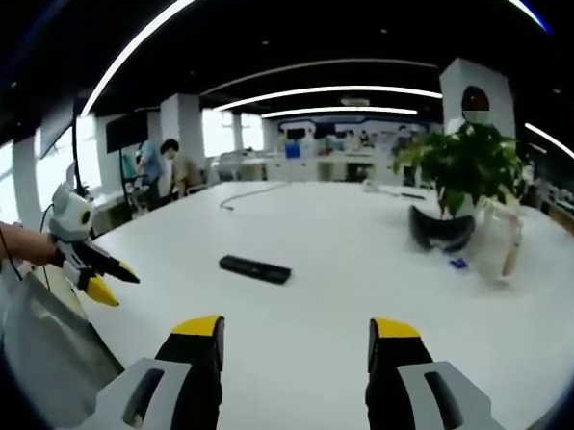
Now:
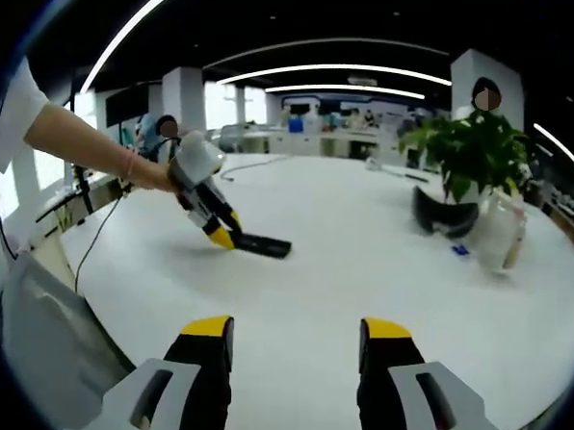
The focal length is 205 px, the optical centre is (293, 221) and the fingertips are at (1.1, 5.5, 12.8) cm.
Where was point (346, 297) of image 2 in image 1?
[345, 315]
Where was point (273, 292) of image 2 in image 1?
[275, 314]
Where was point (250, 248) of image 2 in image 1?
[251, 274]
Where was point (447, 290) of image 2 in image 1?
[446, 303]
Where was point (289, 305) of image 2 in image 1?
[290, 325]
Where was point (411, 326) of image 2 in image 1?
[419, 327]
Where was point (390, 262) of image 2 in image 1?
[389, 280]
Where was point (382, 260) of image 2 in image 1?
[382, 279]
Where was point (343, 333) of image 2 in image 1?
[343, 347]
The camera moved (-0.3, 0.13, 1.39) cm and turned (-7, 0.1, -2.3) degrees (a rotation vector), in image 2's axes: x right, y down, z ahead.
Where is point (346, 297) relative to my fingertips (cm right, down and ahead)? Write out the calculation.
Match in image 1: (345, 315)
Lens distortion: small
Corrected for the turn = (345, 315) rotated by (7, -0.1, 2.3) degrees = (339, 288)
Disparity in y = 288 − 297 = -9 px, too small to triangulate
Estimated depth ≈ 25.6 cm
Right of the camera ≈ 7.1 cm
Down from the camera ≈ 10.3 cm
From the fingertips = (right, down, depth) − fingertips = (7.1, 10.3, 25.6) − (1.1, 5.5, 12.8) = (6.0, 4.8, 12.8) cm
Would the fingertips close on that exact spot? no
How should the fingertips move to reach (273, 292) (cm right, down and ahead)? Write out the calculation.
Match in image 1: (275, 314)
Lens distortion: small
Corrected for the turn = (275, 314) rotated by (7, -0.1, 2.3) degrees = (272, 285)
Disparity in y = 285 − 292 = -7 px, too small to triangulate
Estimated depth ≈ 26.9 cm
Right of the camera ≈ -2.7 cm
Down from the camera ≈ 9.8 cm
From the fingertips = (right, down, depth) − fingertips = (-2.7, 9.8, 26.9) − (1.1, 5.5, 12.8) = (-3.8, 4.3, 14.1) cm
Would the fingertips close on that exact spot? no
